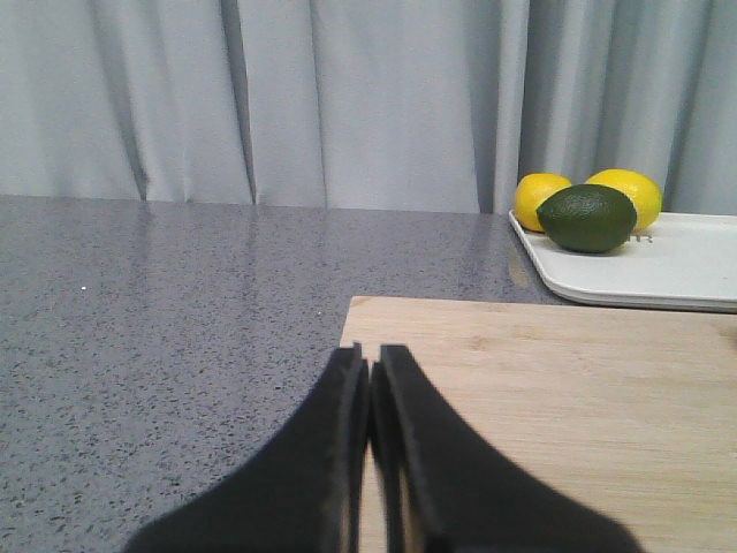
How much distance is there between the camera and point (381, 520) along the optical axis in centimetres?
20.9

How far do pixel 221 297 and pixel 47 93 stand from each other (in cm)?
41.8

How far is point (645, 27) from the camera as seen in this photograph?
0.649 meters

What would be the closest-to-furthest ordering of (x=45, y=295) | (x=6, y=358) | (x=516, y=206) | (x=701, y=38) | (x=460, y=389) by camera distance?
(x=460, y=389), (x=6, y=358), (x=45, y=295), (x=516, y=206), (x=701, y=38)

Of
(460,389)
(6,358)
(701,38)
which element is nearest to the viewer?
(460,389)

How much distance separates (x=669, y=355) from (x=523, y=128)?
0.419 metres

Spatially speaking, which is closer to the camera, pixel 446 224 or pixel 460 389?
pixel 460 389

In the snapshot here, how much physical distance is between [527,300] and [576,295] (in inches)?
1.38

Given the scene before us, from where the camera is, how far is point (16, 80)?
2.175ft

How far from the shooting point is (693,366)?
1.031 ft

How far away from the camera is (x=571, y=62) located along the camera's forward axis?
0.653 meters

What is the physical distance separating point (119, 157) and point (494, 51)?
463mm

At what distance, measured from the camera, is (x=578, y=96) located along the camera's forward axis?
67.0 cm

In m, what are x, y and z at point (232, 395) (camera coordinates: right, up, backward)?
(-0.073, -0.077, -0.300)

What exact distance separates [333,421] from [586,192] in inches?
19.36

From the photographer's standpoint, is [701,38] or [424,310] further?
[701,38]

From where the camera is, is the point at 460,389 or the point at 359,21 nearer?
the point at 460,389

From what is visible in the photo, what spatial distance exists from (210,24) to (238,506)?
0.654 meters

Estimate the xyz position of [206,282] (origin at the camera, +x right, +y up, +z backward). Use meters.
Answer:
(-0.131, -0.026, -0.454)

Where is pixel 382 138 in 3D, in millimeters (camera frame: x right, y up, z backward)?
(16, 134, -676)

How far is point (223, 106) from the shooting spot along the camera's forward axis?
661mm

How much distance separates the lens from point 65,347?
34.7 centimetres

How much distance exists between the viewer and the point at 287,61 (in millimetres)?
640
